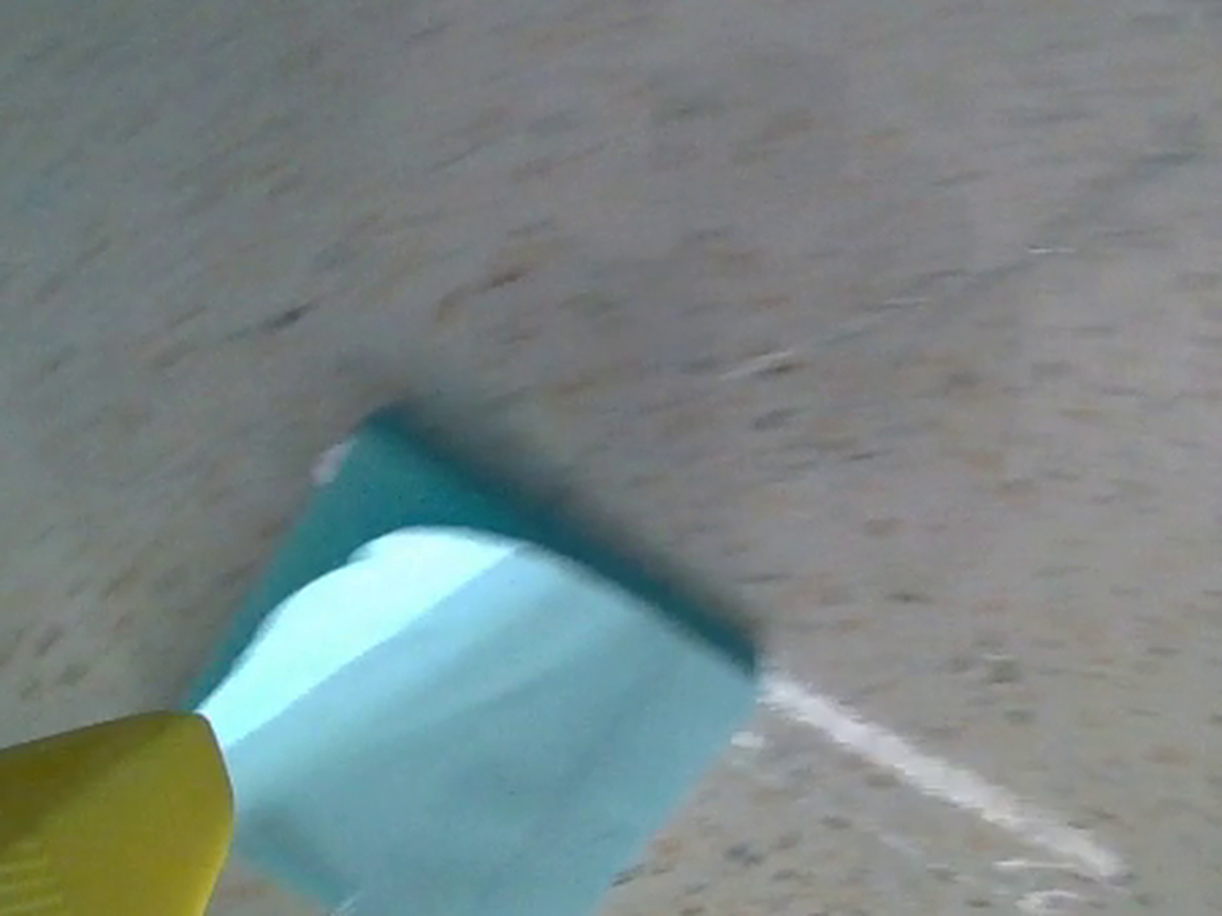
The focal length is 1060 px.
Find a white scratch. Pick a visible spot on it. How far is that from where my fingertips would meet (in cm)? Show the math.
Where the fingertips would meet: pixel (745, 781), depth ≈ 9.3 cm
White scratch: pixel (936, 776), depth ≈ 18.5 cm
Forward = object depth - fingertip depth = 18.5 - 9.3 = 9.2 cm
Right of the fingertips ≈ 3.5 cm
Down from the fingertips ≈ 3.3 cm
Total distance = √(forward² + right² + down²) = √(9.2² + 3.5² + 3.3²) = 10.4 cm
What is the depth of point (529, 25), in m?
0.157
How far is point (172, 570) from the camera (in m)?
0.179
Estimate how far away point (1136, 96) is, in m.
0.157
